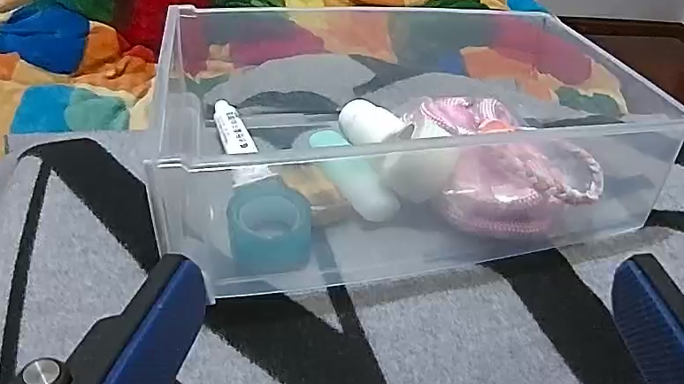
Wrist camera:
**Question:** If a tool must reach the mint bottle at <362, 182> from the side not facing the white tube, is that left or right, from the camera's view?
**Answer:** Right.

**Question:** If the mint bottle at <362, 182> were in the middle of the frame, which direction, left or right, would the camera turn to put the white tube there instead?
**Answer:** Left.

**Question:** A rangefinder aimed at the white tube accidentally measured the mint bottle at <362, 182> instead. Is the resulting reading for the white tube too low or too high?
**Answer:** Too low.

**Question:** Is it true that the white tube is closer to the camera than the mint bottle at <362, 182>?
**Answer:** No.

